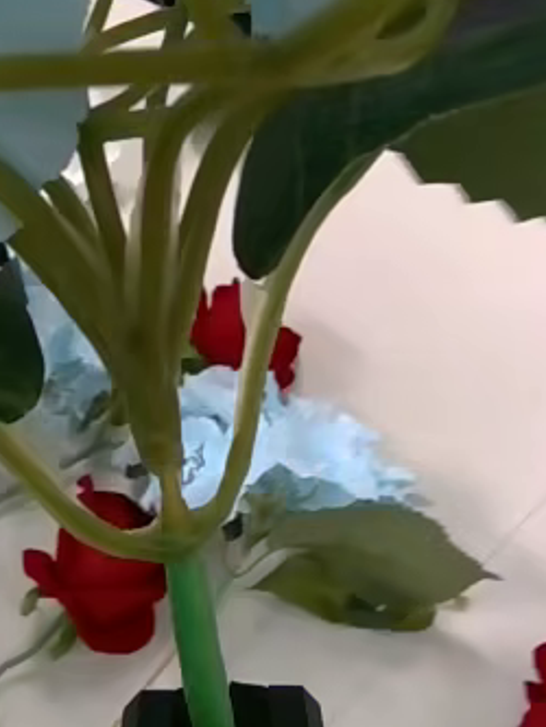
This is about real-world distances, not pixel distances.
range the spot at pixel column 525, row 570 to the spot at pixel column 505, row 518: 3 cm
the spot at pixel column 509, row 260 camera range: 61 cm
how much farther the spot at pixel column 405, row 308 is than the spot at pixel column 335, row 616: 13 cm
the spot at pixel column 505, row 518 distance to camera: 50 cm
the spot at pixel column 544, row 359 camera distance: 56 cm
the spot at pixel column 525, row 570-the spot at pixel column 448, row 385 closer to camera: the spot at pixel column 525, row 570
